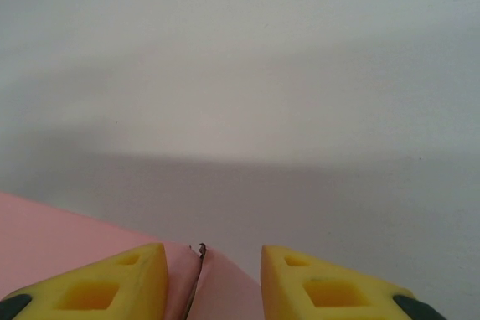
Query: Still short of the pink sheet at (7, 242) after the jaws advance 5 centimeters straight ahead? Answer yes or no.
Result: No.
Query: What's the sideways correction so the jaws line up with the pink sheet at (7, 242)? Use a full sentence.
Result: The side-to-side move that centers the gripper on the pink sheet at (7, 242) is 9 centimeters left.
